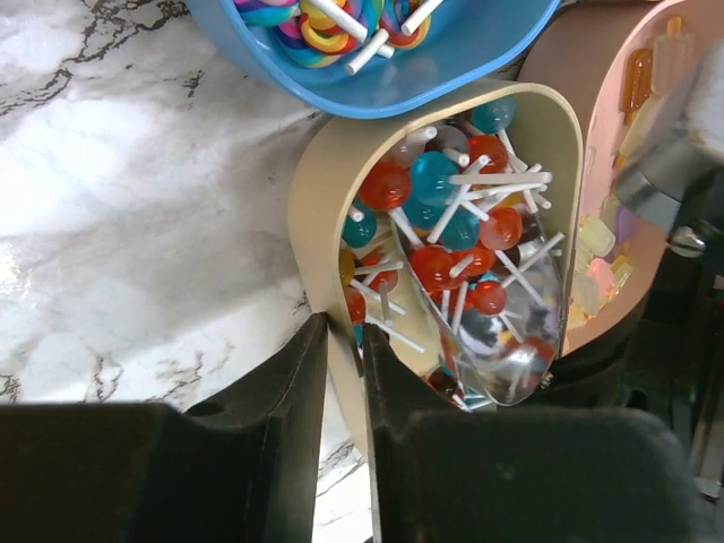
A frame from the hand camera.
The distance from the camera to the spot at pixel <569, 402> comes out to 17 cm.
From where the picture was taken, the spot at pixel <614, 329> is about 17 cm away.
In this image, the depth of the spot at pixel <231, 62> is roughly 13 cm.
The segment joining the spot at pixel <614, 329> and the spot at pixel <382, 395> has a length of 13 cm.
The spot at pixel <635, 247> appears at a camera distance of 26 cm.
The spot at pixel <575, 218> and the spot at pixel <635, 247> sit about 13 cm from each other.
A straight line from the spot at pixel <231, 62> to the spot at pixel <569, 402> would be 17 cm long.
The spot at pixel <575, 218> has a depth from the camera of 17 cm.
